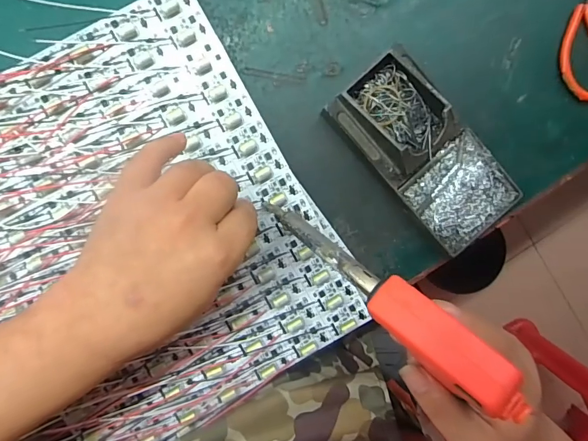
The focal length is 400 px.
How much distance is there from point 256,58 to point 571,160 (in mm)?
277

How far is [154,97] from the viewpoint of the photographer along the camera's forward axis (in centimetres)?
29.5

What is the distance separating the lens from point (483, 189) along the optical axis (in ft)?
1.075

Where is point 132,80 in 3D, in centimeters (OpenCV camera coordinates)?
(-11.7, -10.2, 29.4)

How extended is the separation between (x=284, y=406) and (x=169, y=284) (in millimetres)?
160

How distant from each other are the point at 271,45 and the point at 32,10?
0.591 ft

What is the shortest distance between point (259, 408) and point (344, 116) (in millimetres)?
235

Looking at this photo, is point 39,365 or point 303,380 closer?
point 39,365

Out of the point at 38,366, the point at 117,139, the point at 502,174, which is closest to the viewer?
the point at 38,366

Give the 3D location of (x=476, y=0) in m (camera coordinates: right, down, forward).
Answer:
(0.148, -0.179, 0.328)

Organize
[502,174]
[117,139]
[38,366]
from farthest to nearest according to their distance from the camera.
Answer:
[502,174] > [117,139] > [38,366]

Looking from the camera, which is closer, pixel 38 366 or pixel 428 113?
pixel 38 366

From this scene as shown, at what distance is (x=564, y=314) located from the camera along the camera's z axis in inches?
47.54

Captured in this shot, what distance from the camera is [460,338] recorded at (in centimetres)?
20.9

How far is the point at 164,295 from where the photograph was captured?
0.216 meters

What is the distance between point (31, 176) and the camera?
0.955 ft

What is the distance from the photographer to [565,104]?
0.335 m

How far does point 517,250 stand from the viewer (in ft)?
3.913

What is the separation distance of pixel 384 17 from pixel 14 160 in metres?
0.299

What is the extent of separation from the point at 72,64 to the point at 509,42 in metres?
0.339

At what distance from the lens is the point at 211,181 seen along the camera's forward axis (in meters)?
0.240

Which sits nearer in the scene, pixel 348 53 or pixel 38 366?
pixel 38 366

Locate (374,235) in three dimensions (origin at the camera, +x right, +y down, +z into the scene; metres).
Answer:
(0.067, 0.013, 0.337)
